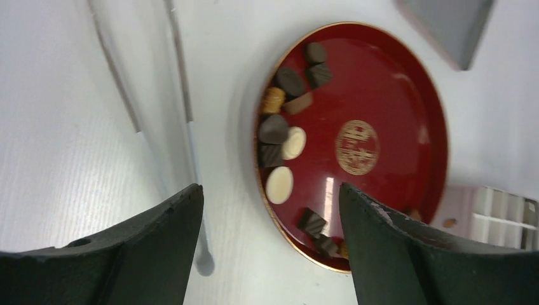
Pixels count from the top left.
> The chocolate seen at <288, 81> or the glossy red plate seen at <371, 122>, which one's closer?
the chocolate
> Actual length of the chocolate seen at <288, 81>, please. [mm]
about 37 millimeters
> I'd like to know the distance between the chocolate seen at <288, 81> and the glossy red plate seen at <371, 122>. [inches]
about 5.4 inches
